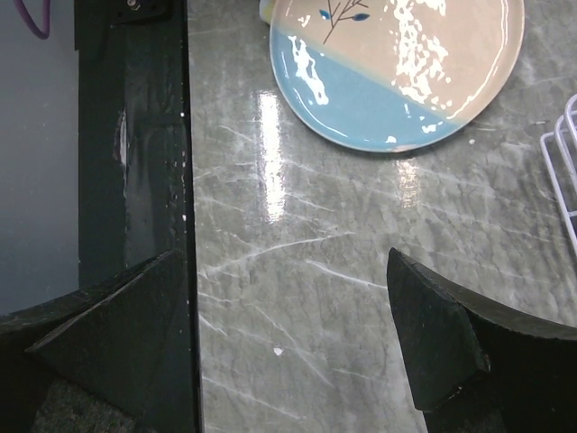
Is the separation between the dish rack at [563, 171] and the camera under 24 inches? Return a boolean.
True
How far is the black bar at [135, 135] from me, looking through this camera (inches)?
14.1
How far away from the viewer does the cream-and-blue plate at [397, 72] sit (inches)?
11.9
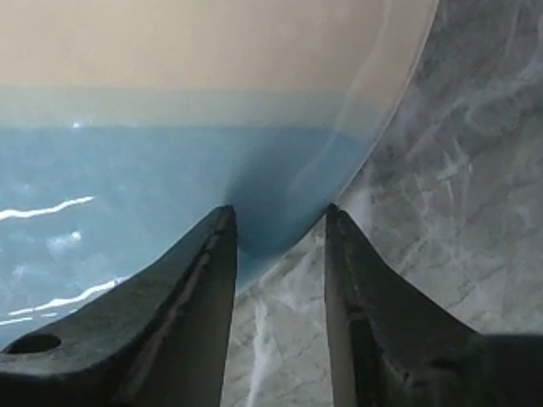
Is the separation between the spot at pixel [385, 47] and the camera under 9 inches? Return a boolean.
True
How far is the spot at pixel [365, 370] from me, looking through this camera (inches)?
2.5
How far away from the viewer does the spot at pixel [474, 140] sit (inches)?
6.1
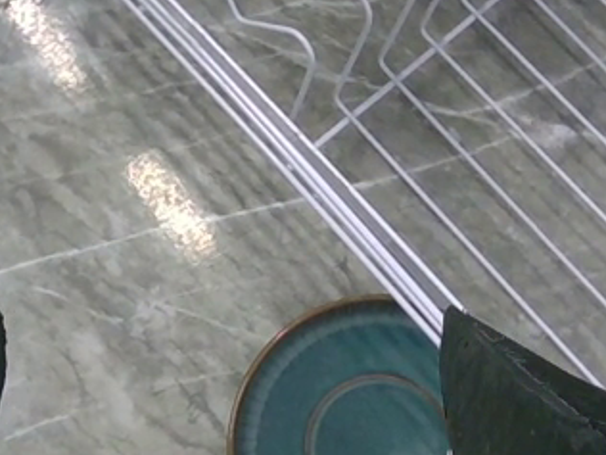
Is the separation between the spot at pixel [401, 2] and the camera under 7 inches? Return a boolean.
False
How far is the spot at pixel [221, 154] from me, looking through this camera (inches)?
15.1
How far away from the viewer does the spot at pixel [394, 156] sit (inches)?
15.5
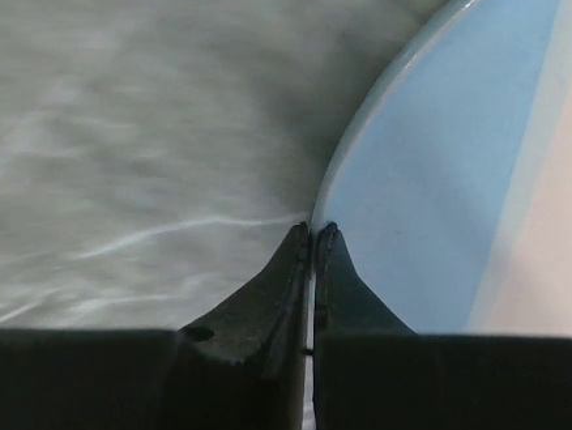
Is the separation between the spot at pixel [492, 17] and the camera under 3 inches? Return a boolean.
False
How far is the cream-and-blue plate at [533, 124] from me, looking through this camera (inches)?
5.6
How far away from the viewer does the grey tabletop at [101, 60] sit (inches)?
4.7
